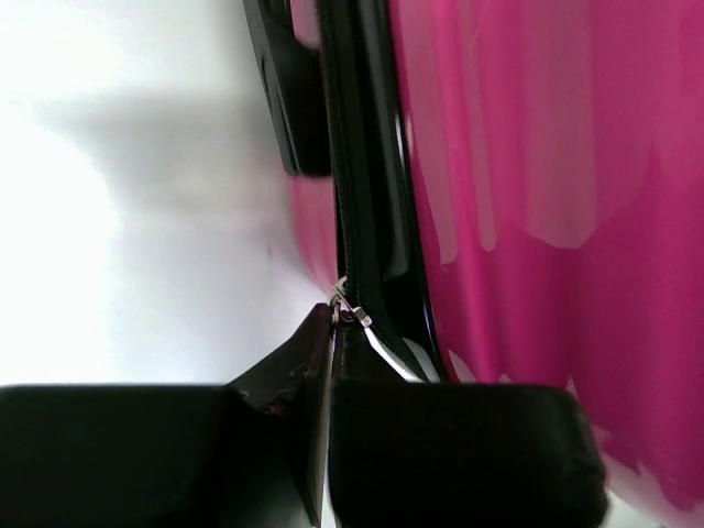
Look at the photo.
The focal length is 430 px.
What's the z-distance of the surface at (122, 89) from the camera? roughly 189 mm
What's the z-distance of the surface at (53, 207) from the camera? roughly 185 mm
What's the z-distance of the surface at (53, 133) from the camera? roughly 181 mm
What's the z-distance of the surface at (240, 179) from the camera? roughly 219 mm
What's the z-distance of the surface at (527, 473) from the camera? roughly 30 mm
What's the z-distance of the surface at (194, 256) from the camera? roughly 216 mm
